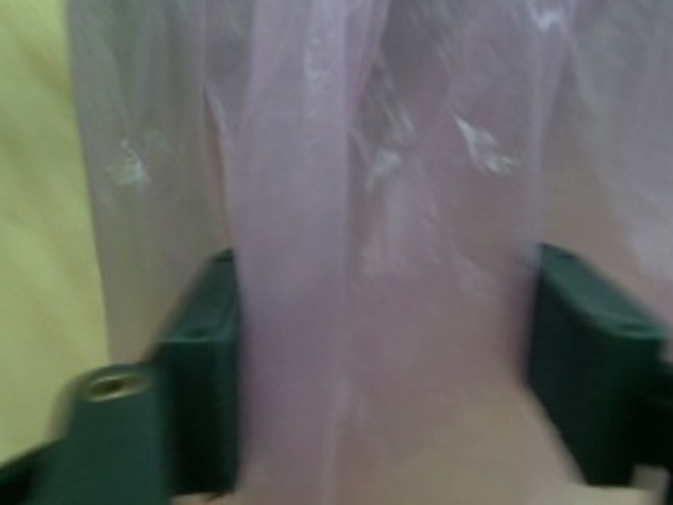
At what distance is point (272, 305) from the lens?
0.289 feet

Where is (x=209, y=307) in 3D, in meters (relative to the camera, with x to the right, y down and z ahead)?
(-0.018, 0.008, 0.078)

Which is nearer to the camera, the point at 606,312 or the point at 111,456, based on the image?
the point at 111,456

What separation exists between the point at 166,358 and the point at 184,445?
1.2 centimetres

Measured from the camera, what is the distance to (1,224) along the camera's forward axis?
239 mm

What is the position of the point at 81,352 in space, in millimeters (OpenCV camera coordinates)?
(-98, 39, 211)

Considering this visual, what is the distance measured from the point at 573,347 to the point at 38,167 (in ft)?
0.876

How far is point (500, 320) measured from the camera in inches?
4.16

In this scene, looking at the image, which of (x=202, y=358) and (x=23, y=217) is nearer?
(x=202, y=358)

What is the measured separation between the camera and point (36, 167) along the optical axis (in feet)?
0.876

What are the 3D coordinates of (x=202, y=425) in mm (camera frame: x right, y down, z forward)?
(-17, 23, 72)

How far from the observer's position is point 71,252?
0.789ft

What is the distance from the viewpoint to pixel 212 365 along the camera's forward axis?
7.0cm

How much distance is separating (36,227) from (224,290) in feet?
0.651

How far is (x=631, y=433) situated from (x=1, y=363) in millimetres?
207

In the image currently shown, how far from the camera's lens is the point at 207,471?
73mm

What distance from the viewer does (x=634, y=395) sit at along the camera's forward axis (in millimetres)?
71

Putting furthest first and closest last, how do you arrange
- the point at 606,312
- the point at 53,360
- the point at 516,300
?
the point at 53,360 → the point at 516,300 → the point at 606,312

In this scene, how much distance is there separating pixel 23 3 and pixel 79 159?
0.519 ft

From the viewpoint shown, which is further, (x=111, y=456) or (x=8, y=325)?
(x=8, y=325)

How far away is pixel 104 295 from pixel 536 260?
7.33 inches

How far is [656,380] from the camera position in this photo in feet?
0.231

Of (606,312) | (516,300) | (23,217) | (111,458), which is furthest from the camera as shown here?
(23,217)
